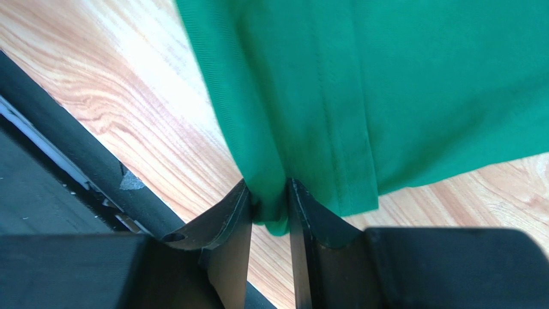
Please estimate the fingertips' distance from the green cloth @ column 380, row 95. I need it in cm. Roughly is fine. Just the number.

7

